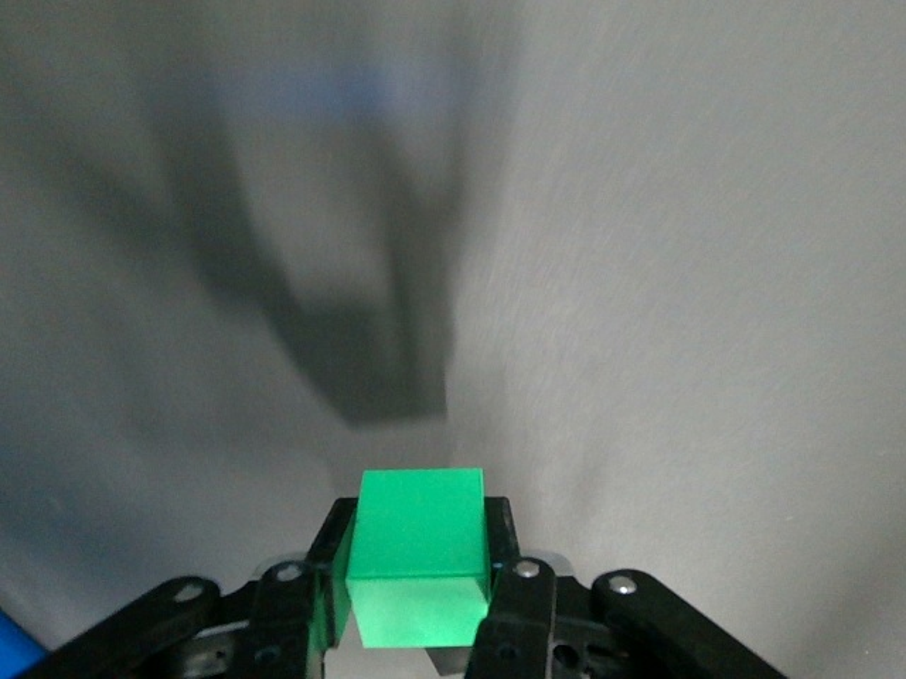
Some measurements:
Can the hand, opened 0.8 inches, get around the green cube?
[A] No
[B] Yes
A

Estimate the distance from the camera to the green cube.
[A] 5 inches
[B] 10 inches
A

